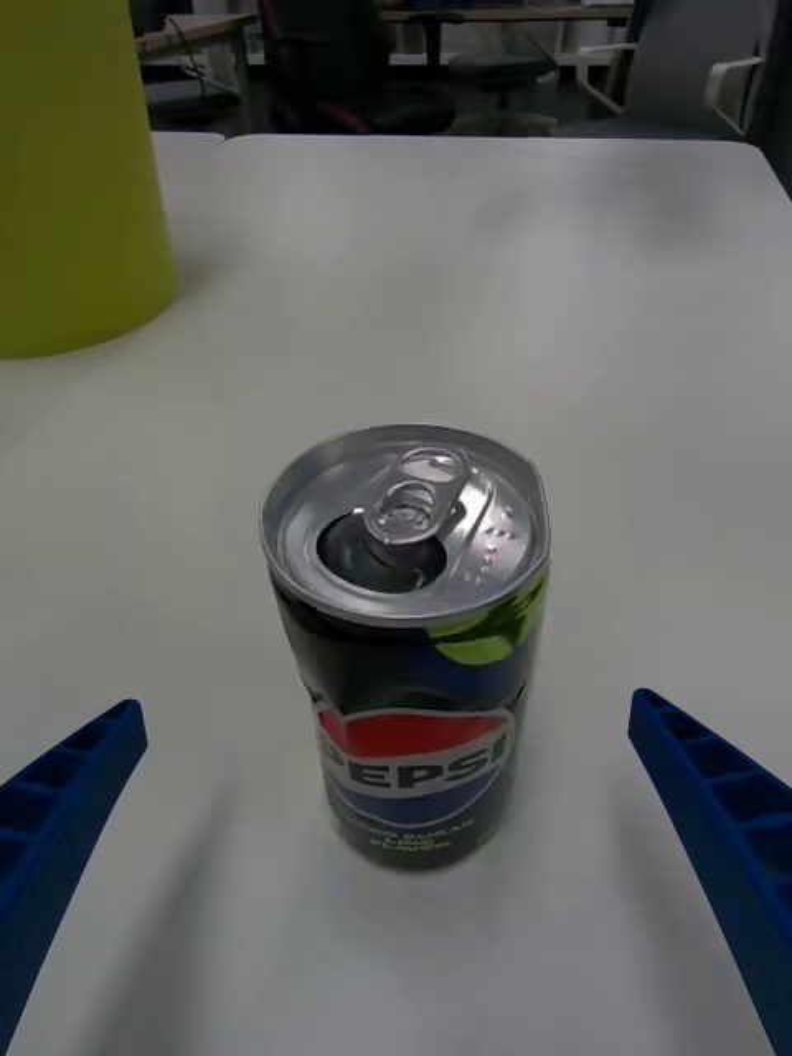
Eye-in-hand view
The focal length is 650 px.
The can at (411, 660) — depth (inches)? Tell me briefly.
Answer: The distance between the lens and the can at (411, 660) is 4.1 inches.
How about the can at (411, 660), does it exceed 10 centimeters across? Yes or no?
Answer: no
